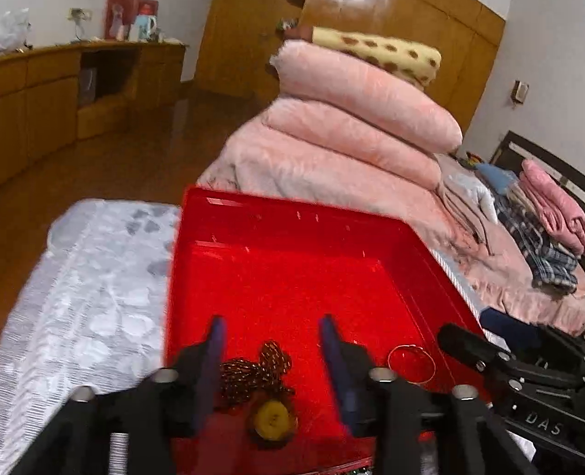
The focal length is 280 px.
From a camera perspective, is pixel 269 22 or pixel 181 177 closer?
pixel 181 177

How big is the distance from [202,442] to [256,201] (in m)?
0.21

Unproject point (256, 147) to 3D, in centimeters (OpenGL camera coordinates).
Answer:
(-9.3, 23.5, -71.2)

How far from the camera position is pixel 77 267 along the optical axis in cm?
20.0

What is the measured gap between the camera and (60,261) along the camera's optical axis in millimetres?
196

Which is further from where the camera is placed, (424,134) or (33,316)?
(424,134)

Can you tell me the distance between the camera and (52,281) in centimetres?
17.8

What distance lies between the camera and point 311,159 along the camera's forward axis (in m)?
0.77

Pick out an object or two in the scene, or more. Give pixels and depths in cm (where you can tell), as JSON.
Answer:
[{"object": "beaded necklace", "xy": [261, 377]}, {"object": "red tray", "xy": [296, 220], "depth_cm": 28.9}, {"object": "yellow pendant", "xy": [273, 420], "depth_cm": 15.6}]

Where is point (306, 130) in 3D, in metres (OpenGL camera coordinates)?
(0.045, 0.325, -0.822)

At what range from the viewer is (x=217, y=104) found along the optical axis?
279.5 cm

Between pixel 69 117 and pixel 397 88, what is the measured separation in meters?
1.61

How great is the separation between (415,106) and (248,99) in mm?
3102

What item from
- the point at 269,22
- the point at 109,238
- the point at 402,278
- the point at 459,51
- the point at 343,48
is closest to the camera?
the point at 109,238

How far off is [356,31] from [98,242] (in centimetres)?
324.9

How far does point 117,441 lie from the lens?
11.4cm

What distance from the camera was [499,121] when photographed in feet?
7.36

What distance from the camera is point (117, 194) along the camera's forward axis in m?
1.07
